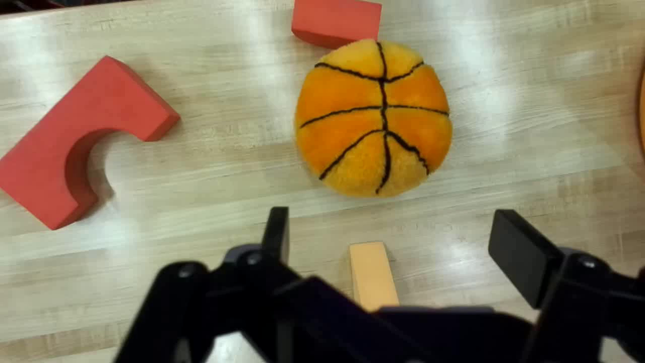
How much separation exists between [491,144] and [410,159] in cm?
15.8

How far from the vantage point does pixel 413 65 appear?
0.28 metres

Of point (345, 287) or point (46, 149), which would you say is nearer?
point (46, 149)

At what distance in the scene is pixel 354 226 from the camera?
38.8cm

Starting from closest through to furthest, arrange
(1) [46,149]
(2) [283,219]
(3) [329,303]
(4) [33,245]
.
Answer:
(3) [329,303] → (2) [283,219] → (1) [46,149] → (4) [33,245]

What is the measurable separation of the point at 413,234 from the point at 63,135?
34.4cm

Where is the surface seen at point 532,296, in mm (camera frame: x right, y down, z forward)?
(74, 41, 131)

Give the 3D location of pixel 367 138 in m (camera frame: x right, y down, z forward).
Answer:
(0.033, -0.032, 0.275)

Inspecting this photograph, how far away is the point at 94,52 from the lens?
1.146ft

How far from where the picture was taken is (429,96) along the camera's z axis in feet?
0.94

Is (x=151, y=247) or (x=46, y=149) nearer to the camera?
(x=46, y=149)

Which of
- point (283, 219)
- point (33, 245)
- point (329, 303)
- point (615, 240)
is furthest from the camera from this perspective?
point (615, 240)

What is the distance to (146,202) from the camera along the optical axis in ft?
1.20

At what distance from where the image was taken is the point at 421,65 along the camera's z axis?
287 millimetres

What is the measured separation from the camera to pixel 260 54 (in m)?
0.36

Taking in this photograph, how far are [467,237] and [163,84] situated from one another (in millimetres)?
350

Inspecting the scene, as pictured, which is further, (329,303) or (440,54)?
(440,54)

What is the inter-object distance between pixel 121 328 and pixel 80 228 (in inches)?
4.32

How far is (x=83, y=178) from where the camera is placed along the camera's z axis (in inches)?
13.89

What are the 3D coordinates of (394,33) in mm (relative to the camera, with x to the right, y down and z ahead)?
(73, -151, 376)

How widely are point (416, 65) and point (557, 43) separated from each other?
0.709ft

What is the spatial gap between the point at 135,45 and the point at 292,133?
0.17 m

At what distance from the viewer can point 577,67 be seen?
39.7 centimetres
